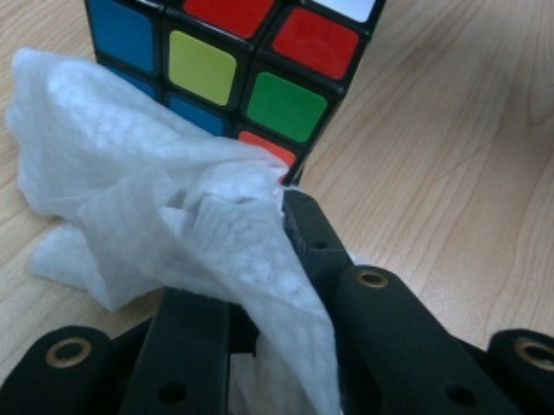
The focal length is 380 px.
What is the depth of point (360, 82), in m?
0.147
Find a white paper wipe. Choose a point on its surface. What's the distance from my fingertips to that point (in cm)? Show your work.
Where the fingertips would meet: at (262, 229), depth ≈ 11.2 cm
White paper wipe: at (163, 192), depth ≈ 7.8 cm
Forward = object depth - fingertip depth = 7.8 - 11.2 = -3.4 cm
Right of the fingertips ≈ -2.4 cm
Down from the fingertips ≈ -1.0 cm
Straight-line distance = sqrt(forward^2 + right^2 + down^2) = sqrt((-3.4)^2 + (-2.4)^2 + (-1.0)^2) = 4.3 cm
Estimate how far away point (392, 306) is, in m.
0.063
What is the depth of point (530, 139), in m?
0.148
